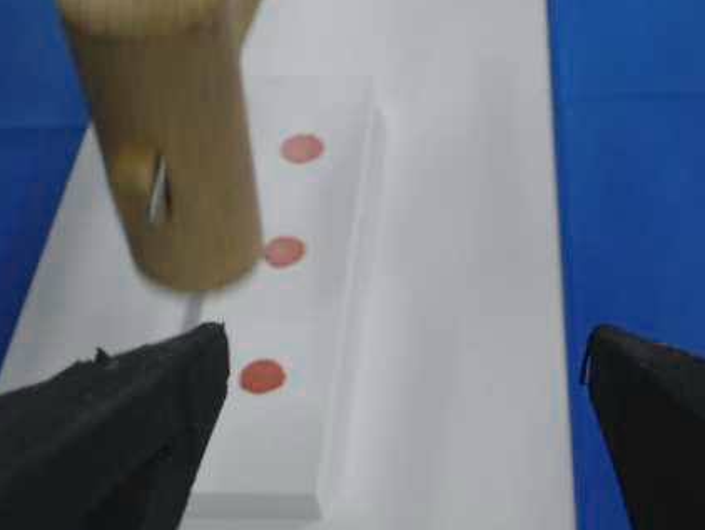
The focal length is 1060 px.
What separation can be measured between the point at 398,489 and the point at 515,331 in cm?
8.3

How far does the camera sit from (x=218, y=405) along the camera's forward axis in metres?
0.165

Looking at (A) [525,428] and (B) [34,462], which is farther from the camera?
(A) [525,428]

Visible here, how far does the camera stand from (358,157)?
18.46 inches

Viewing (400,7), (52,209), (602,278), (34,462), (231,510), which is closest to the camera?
(34,462)

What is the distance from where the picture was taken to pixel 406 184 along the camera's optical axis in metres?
0.483

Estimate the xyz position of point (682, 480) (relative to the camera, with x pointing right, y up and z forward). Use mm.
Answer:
(38, -25, 120)

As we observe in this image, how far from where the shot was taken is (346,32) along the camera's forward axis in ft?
1.863

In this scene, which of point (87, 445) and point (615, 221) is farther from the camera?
point (615, 221)

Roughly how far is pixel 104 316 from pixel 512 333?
170 millimetres

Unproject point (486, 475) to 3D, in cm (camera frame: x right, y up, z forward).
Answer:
(4.8, -7.5, 37.5)

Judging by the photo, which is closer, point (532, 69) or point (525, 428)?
point (525, 428)

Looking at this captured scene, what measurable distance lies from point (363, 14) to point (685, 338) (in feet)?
0.867

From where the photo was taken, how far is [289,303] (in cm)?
41.6

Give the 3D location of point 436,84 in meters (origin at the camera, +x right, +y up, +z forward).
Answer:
(0.042, 0.089, 0.530)

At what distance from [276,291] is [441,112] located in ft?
0.475

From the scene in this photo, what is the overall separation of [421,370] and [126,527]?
28.1 centimetres

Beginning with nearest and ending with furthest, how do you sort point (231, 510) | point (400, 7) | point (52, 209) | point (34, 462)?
1. point (34, 462)
2. point (231, 510)
3. point (52, 209)
4. point (400, 7)

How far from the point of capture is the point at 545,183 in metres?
0.473

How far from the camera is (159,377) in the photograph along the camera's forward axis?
0.444 feet

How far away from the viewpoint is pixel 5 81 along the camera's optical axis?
0.580 metres

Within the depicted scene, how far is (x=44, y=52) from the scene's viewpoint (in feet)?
1.947

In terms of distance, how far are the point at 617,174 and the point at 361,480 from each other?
0.191m
